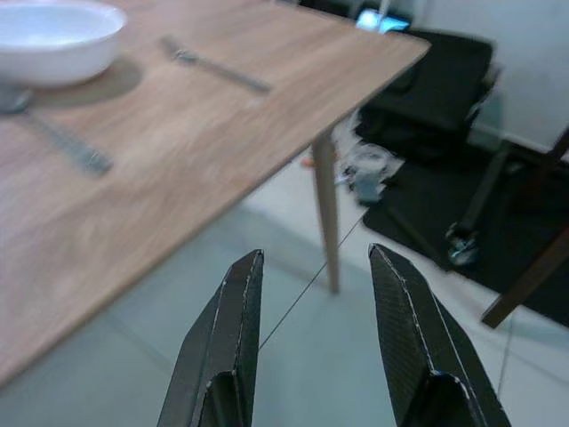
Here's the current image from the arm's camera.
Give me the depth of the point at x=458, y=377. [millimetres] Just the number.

64

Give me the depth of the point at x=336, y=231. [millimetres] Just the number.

794

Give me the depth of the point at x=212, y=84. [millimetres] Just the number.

380

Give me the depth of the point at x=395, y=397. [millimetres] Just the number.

77

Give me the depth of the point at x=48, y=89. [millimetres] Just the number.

336

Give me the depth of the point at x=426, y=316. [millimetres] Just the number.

75

